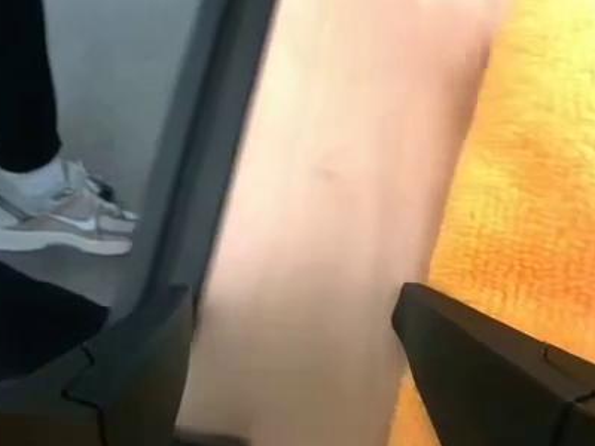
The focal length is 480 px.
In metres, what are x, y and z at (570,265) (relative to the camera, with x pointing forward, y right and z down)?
(0.096, 0.052, 0.008)

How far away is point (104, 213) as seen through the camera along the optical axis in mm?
835

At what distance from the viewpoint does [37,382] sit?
60 millimetres

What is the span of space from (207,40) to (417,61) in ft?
0.169

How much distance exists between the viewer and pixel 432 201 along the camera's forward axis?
0.367 ft

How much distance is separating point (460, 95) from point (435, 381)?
0.066 metres

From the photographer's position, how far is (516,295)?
0.098 meters

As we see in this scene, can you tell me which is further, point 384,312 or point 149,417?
point 384,312

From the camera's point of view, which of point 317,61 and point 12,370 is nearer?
point 317,61

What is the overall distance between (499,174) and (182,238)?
0.227ft

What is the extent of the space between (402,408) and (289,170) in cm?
5.7

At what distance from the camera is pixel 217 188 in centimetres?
11.0

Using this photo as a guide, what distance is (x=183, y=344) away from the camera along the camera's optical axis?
93 millimetres

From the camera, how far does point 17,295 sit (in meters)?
0.458

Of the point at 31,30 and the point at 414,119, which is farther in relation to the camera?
the point at 31,30

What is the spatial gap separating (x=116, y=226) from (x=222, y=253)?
0.797 meters

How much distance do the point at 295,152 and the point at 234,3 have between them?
0.141 feet

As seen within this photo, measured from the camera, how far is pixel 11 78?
610mm

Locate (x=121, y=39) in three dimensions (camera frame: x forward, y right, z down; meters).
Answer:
(1.006, -0.380, -0.396)

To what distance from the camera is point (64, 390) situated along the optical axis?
5.8 centimetres

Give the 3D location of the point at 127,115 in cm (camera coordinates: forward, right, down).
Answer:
(96.8, -35.2, -22.3)

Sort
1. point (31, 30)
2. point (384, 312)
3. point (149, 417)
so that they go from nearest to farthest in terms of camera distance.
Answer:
1. point (149, 417)
2. point (384, 312)
3. point (31, 30)

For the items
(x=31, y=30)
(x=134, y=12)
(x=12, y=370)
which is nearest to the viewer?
(x=12, y=370)
